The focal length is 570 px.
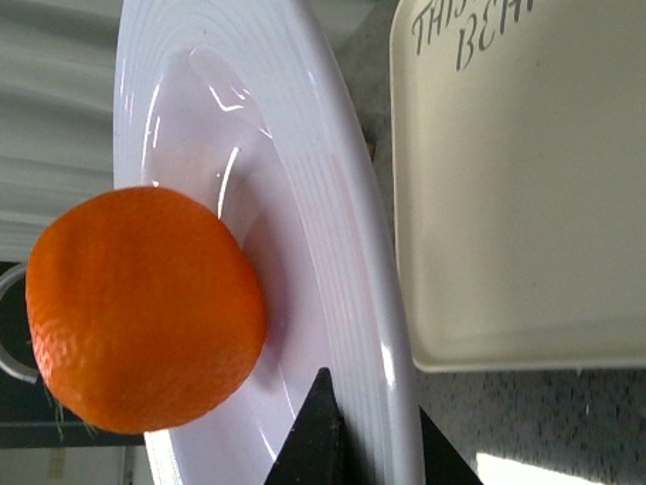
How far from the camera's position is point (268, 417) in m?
0.176

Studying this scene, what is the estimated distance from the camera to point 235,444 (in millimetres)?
189

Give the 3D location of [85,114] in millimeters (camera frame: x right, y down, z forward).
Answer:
(-331, -179, 773)

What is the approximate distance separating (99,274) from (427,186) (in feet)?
0.878

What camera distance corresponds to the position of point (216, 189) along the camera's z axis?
0.185 meters

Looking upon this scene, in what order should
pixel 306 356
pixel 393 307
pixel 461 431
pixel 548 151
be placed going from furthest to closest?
1. pixel 461 431
2. pixel 548 151
3. pixel 306 356
4. pixel 393 307

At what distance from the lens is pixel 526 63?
0.294m

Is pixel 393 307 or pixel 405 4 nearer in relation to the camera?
pixel 393 307

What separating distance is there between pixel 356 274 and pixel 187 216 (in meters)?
0.102

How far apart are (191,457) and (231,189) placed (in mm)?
96

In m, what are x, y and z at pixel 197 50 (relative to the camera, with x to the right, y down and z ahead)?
(-0.032, -0.049, 0.144)

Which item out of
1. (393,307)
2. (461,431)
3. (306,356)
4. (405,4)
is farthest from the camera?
(405,4)

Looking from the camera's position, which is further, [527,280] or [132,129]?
[527,280]

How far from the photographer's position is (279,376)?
0.166m

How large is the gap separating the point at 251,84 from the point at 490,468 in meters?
0.263

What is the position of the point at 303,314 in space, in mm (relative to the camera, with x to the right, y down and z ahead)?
(-5, 19, 149)

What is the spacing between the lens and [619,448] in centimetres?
22.5

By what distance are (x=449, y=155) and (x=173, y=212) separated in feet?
0.759

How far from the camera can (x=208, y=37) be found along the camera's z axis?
0.130m

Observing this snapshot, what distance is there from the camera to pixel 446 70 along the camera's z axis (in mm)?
363

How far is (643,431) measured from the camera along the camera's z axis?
8.50 inches

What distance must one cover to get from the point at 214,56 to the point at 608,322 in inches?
7.41

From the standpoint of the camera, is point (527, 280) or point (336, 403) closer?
point (336, 403)
